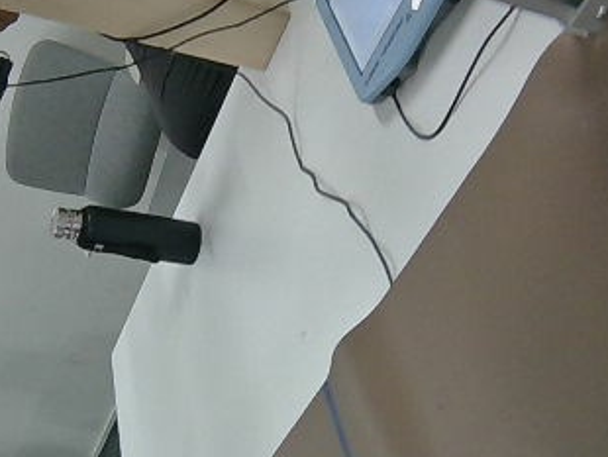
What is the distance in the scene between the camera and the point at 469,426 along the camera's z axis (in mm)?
608

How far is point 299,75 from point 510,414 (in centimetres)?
69.5

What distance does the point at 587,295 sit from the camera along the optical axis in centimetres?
53.7

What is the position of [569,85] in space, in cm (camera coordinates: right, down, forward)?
(16.2, -8.7, 57.8)

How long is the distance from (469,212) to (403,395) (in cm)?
14.5

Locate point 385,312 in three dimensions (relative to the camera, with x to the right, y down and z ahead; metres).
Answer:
(0.063, 0.066, 0.716)

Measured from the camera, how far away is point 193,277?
4.614 ft

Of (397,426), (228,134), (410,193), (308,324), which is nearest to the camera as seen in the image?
(397,426)

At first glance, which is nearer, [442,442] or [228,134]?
[442,442]

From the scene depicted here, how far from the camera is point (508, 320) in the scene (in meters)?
0.592

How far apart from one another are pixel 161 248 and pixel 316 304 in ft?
1.336

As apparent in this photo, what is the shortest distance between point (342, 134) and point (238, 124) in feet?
1.057

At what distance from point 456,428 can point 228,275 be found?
0.697m

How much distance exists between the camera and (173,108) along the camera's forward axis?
58.64 inches

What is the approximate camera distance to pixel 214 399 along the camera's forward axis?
49.32 inches

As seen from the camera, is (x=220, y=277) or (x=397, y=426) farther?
(x=220, y=277)

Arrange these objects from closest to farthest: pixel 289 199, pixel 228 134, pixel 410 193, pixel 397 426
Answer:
pixel 397 426 < pixel 410 193 < pixel 289 199 < pixel 228 134

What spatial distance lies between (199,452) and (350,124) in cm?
53.3

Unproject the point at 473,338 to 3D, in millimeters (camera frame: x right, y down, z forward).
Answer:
(113, 74, 619)

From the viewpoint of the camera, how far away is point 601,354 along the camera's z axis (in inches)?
20.52

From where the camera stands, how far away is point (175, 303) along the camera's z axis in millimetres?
1451

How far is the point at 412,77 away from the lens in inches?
36.88
